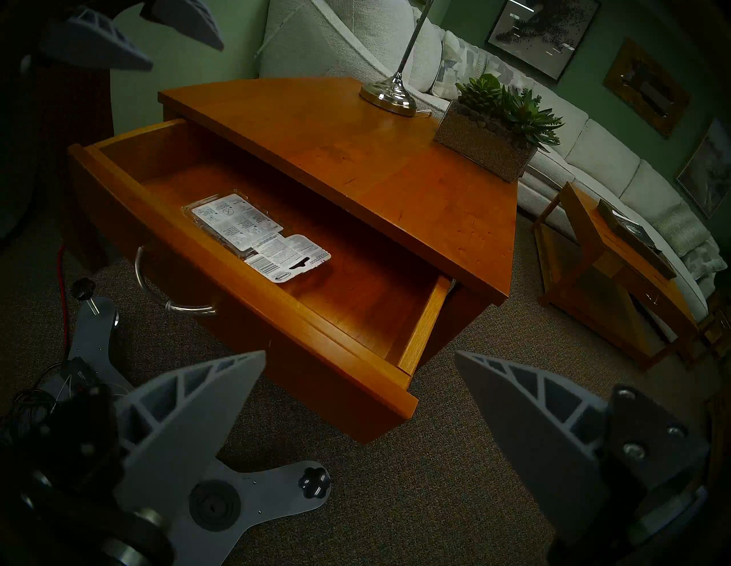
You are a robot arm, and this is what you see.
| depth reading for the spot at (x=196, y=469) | 6.5 cm |
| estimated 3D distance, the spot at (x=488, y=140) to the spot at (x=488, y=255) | 34.6 cm |
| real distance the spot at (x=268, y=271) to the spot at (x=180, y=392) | 23.1 cm |
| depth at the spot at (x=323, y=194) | 32.1 cm |
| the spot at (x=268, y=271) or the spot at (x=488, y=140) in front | the spot at (x=268, y=271) |
